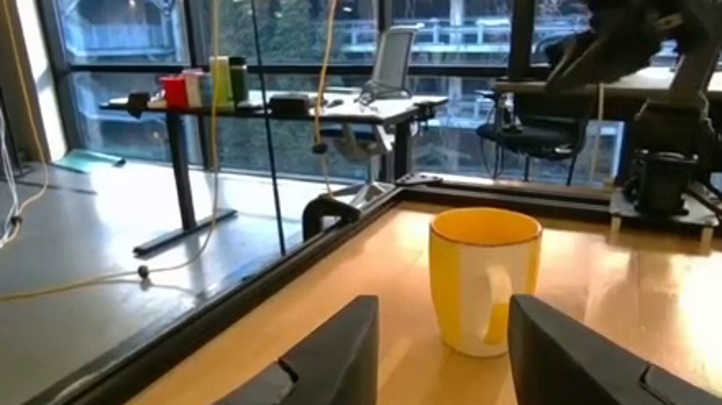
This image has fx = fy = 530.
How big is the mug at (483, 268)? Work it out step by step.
True size ≈ 12.1 cm
Endpoints: (478, 354), (487, 209)
Size in the image = √((487 − 478)² + (354 − 209)²) = 145 px
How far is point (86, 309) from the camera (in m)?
2.297
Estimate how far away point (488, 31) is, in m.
3.001
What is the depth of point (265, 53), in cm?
350.5
